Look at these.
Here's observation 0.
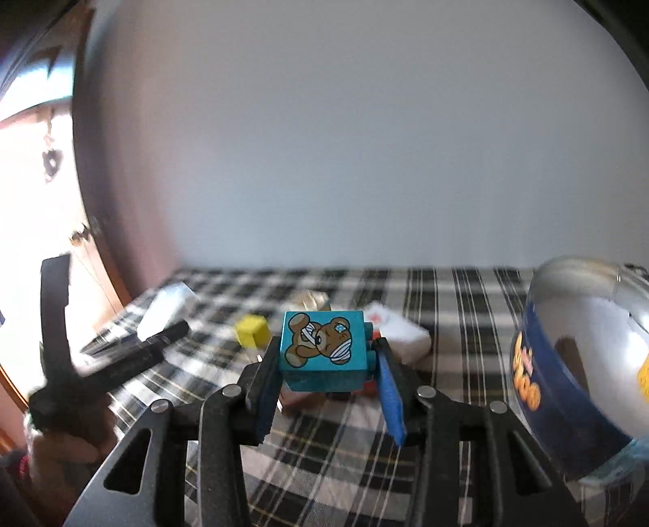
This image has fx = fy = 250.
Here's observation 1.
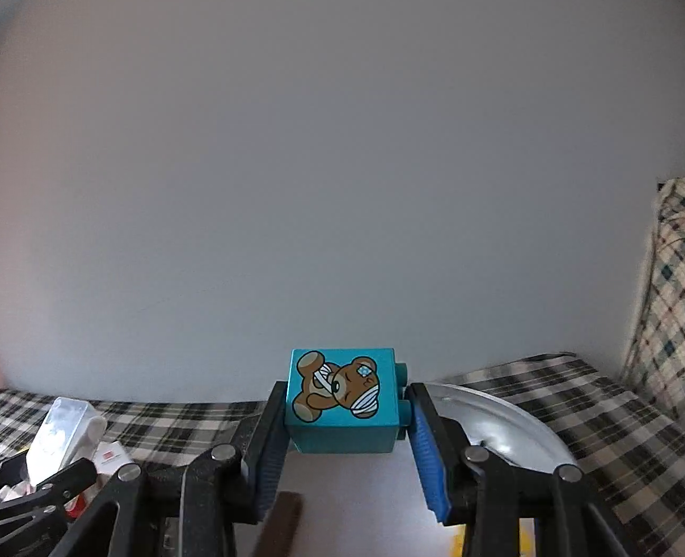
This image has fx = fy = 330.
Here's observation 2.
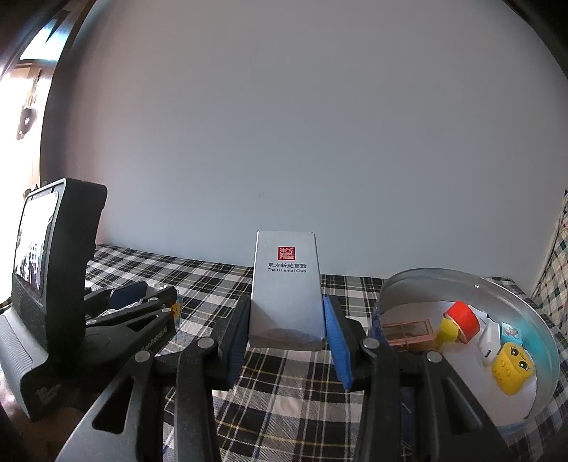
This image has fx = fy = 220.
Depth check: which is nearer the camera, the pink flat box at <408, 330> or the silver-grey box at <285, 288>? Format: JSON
{"result": "silver-grey box"}
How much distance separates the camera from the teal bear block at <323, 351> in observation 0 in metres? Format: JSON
{"result_m": 0.102}
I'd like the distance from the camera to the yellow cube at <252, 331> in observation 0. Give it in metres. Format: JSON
{"result_m": 0.255}
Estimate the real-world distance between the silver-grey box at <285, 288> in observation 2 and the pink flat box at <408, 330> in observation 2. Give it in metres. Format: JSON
{"result_m": 0.154}
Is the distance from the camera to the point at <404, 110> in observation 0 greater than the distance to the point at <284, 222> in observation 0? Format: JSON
{"result": false}
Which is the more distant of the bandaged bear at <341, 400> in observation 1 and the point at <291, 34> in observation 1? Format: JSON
{"result": "point at <291, 34> in observation 1"}
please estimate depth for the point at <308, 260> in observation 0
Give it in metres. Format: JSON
{"result_m": 0.435}
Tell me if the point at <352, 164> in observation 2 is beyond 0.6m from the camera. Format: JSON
{"result": false}
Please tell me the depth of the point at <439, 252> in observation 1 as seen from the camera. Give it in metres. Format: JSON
{"result_m": 0.383}
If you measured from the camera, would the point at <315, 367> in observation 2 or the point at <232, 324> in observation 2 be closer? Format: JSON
{"result": "point at <232, 324> in observation 2"}
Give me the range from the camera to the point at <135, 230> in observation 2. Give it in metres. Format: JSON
{"result_m": 0.451}
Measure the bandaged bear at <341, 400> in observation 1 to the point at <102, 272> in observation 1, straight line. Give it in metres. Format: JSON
{"result_m": 0.444}
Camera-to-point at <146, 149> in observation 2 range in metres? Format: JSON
{"result_m": 0.384}
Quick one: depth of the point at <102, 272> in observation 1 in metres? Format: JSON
{"result_m": 0.373}
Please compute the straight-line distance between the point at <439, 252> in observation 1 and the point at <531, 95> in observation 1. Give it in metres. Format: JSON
{"result_m": 0.275}
